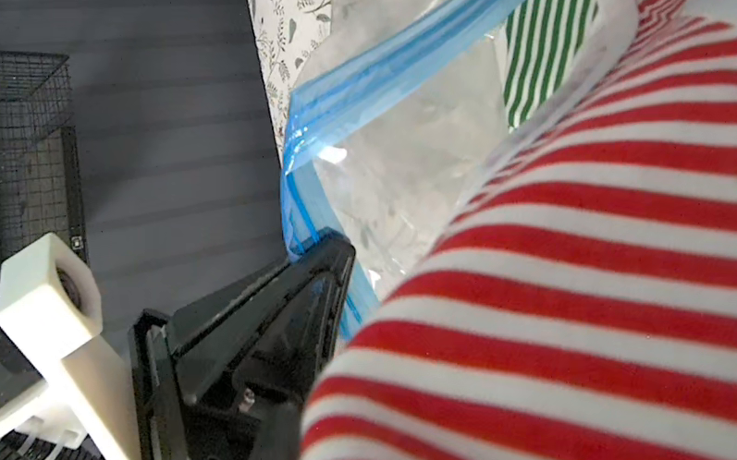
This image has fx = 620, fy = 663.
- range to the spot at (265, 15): 77.6 centimetres
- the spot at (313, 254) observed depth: 24.6 centimetres
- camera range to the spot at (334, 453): 8.6 centimetres
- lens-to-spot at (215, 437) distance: 23.3 centimetres
